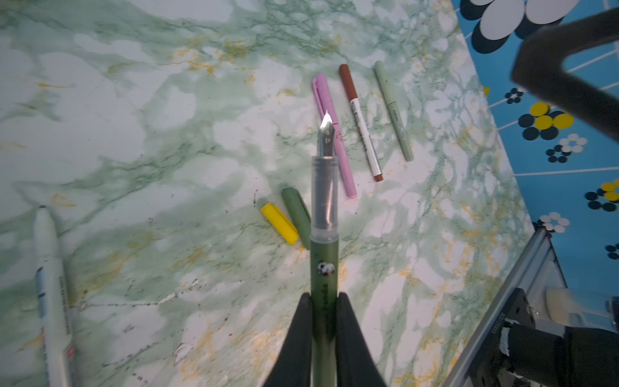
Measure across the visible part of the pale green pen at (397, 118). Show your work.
Real size ~ 13.6 cm
Opposite edges: (378, 61), (411, 160)
Size in the image = sqrt((411 - 378)**2 + (160 - 61)**2) = 104 px
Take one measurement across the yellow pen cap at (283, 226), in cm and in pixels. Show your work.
Real size ~ 4.2 cm
Opposite edges: (264, 204), (296, 240)
Size in the image = sqrt((296 - 264)**2 + (240 - 204)**2) = 48 px
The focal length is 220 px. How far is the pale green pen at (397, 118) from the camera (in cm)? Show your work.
Distance = focal length * real size / size in the image = 220 * 13.6 / 104 = 28.8 cm
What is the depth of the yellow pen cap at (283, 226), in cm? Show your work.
Distance = focal length * real size / size in the image = 220 * 4.2 / 48 = 19.2 cm
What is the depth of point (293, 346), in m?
0.065
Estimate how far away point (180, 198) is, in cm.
16.5
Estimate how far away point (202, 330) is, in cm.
15.7
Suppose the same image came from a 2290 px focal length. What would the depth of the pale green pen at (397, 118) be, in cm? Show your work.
Distance = focal length * real size / size in the image = 2290 * 13.6 / 104 = 299.5 cm
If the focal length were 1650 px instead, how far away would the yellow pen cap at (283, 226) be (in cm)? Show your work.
Distance = focal length * real size / size in the image = 1650 * 4.2 / 48 = 144.4 cm
